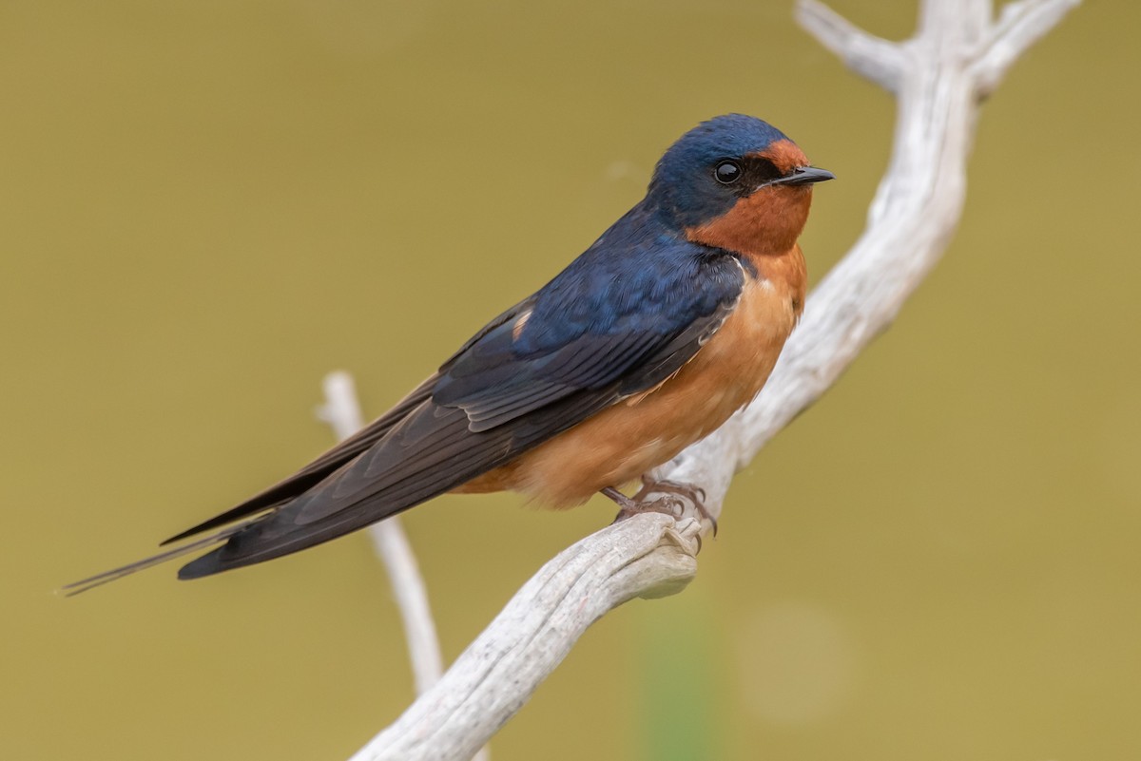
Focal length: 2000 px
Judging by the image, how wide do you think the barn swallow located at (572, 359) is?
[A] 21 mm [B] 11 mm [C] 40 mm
[C]
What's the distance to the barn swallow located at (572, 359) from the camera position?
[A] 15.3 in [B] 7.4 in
[A]
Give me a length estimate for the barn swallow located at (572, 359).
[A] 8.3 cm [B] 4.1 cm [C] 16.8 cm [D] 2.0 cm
[C]
